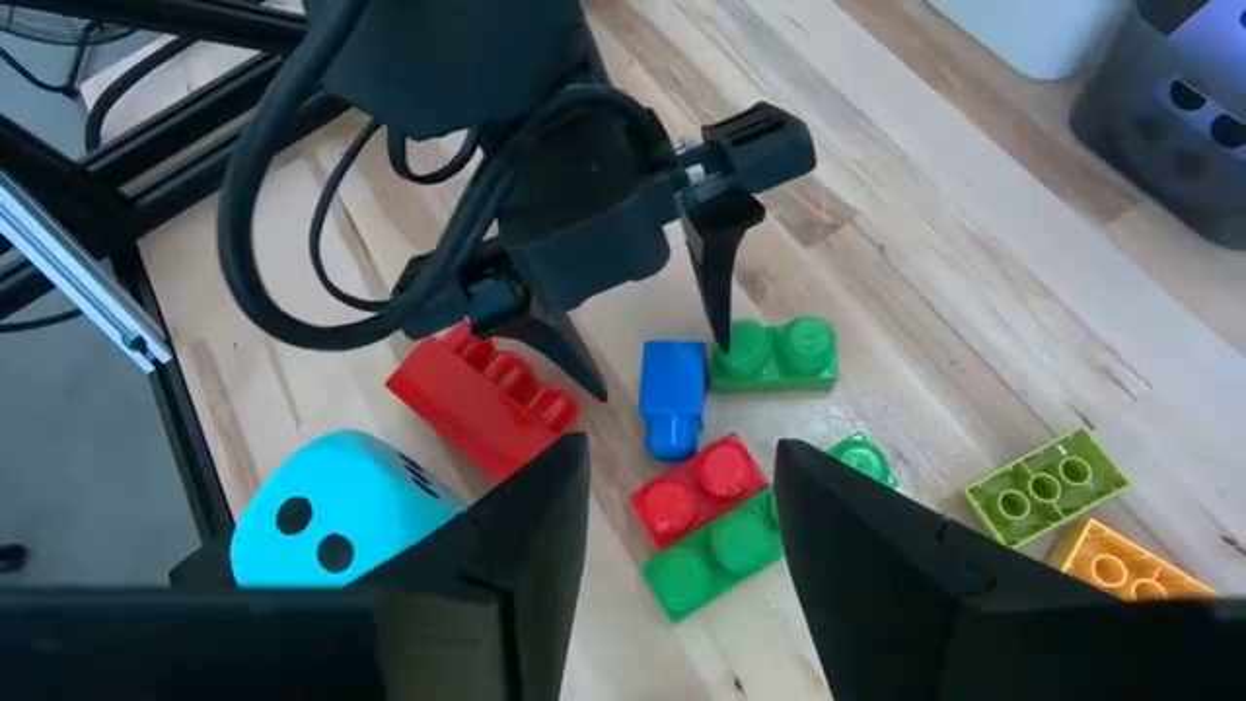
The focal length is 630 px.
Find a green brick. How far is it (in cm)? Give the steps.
Position in the image: (1062, 479)
Opposite edges: (984, 521), (1106, 456)
Size in the image = sqrt((1106 - 984)**2 + (521 - 456)**2) = 138 px
True size ~ 6.3 cm
Depth = focal length * true size / size in the image = 630 * 6.3 / 138 = 28.8 cm
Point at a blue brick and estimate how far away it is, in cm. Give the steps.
Position in the image: (672, 367)
Opposite edges: (668, 460), (676, 342)
Size in the image = sqrt((676 - 668)**2 + (460 - 342)**2) = 118 px
True size ~ 6.0 cm
Depth = focal length * true size / size in the image = 630 * 6.0 / 118 = 32.0 cm
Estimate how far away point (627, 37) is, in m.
0.44
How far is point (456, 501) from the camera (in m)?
0.32
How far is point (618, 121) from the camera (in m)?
0.21
